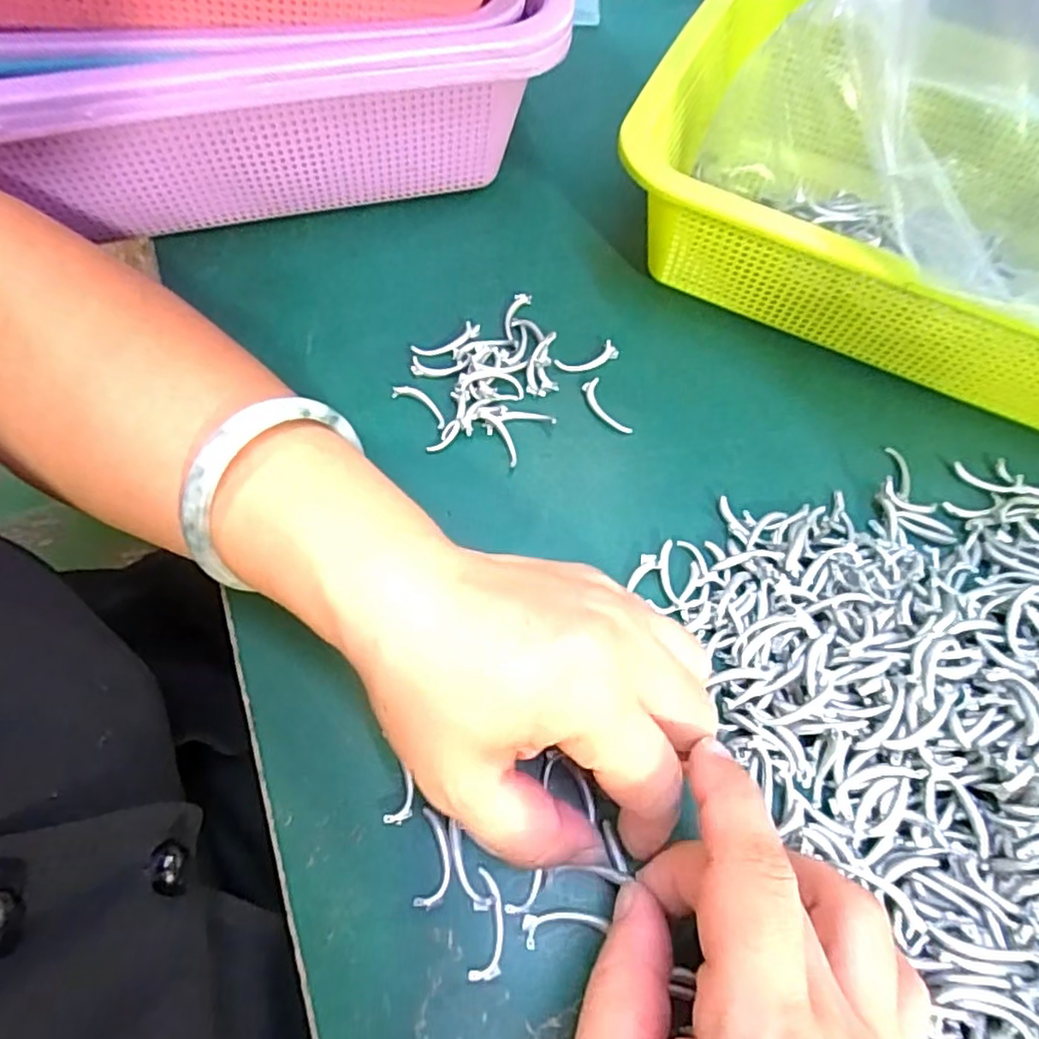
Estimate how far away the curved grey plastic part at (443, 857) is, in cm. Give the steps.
Edges: (437, 814), (427, 910)
Real span ≈ 3.1 cm
Apparent span = √((437 - 427)² + (910 - 814)²) = 97 px
Focal length ≈ 650 px
Distance = focal length × real span / apparent span = 650 × 3.1 / 97 = 20.8 cm
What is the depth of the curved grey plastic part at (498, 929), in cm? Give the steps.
Edges: (485, 868), (474, 982)
Real span ≈ 3.5 cm
Apparent span = √((485 - 474)² + (982 - 868)²) = 115 px
Distance = focal length × real span / apparent span = 650 × 3.5 / 115 = 19.8 cm
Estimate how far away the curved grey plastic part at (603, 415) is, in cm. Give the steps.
Edges: (591, 379), (628, 435)
Real span ≈ 3.0 cm
Apparent span = √((628 - 591)² + (435 - 379)²) = 67 px
Distance = focal length × real span / apparent span = 650 × 3.0 / 67 = 29.1 cm
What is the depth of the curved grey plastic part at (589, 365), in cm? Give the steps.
Edges: (557, 369), (616, 348)
Real span ≈ 3.0 cm
Apparent span = √((616 - 557)² + (369 - 348)²) = 63 px
Distance = focal length × real span / apparent span = 650 × 3.0 / 63 = 31.0 cm
